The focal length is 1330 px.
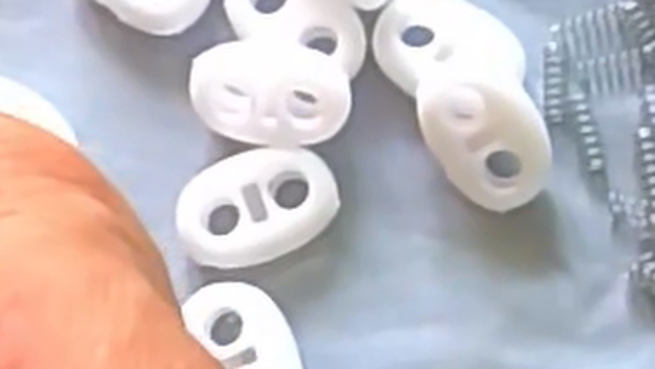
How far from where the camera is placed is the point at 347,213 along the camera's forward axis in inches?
7.41

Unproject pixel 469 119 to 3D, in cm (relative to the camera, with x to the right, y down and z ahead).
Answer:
(1.9, -0.9, 17.9)

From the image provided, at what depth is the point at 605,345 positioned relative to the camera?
0.179 metres

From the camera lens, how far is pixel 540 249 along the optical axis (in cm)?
18.5

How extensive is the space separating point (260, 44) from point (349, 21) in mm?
13

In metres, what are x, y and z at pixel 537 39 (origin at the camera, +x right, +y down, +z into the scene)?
(0.030, -0.021, 0.190)

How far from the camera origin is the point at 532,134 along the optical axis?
17.9 centimetres

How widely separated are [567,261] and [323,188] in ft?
0.117

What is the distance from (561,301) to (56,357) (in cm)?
9.7

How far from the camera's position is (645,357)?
0.178 m

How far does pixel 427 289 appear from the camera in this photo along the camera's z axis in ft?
0.606

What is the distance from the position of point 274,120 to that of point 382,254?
0.95 inches

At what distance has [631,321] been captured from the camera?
7.10 inches

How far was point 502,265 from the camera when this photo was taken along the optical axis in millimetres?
185

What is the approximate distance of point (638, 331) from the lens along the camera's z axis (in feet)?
0.589

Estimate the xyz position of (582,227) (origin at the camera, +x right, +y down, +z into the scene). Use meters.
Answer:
(0.036, 0.006, 0.184)
